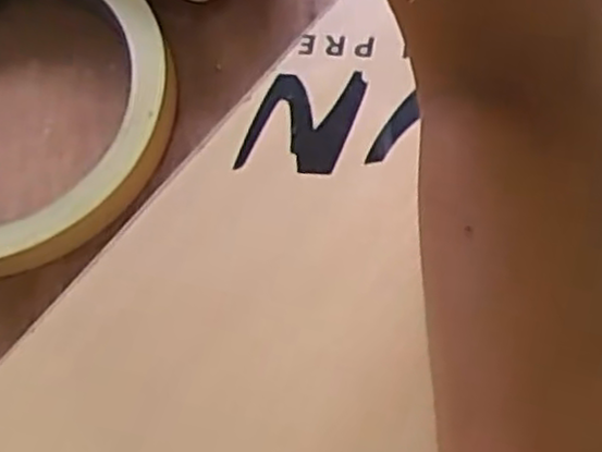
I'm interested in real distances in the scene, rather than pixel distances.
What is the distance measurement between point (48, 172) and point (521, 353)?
27.5 centimetres

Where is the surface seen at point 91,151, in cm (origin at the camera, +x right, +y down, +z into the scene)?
(-10.4, -3.8, 41.3)

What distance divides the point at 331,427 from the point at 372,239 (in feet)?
0.27

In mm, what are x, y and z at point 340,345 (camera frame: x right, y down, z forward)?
(17, 50, 324)

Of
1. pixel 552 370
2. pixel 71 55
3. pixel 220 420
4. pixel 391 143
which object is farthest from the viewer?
pixel 71 55

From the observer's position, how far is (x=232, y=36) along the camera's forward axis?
0.43 metres

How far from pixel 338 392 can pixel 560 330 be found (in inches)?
4.19

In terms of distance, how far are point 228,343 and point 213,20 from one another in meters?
0.19

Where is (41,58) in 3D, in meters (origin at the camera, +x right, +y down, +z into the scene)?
(-0.138, -0.091, 0.446)

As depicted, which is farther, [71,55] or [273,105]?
[71,55]

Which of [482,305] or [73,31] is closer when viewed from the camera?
[482,305]

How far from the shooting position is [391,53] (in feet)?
1.24

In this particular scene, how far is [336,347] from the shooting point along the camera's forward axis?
0.32 metres

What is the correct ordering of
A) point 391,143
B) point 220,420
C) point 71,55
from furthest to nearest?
point 71,55
point 391,143
point 220,420

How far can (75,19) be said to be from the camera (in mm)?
443

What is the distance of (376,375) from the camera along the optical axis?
0.31 metres

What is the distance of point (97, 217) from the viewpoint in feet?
1.28

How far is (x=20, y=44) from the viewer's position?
44.5 cm

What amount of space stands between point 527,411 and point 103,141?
266 mm

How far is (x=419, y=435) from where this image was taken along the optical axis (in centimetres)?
29.8

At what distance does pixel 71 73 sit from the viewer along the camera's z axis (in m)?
0.44

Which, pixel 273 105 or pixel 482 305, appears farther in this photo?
pixel 273 105

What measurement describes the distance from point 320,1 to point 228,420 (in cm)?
23.5
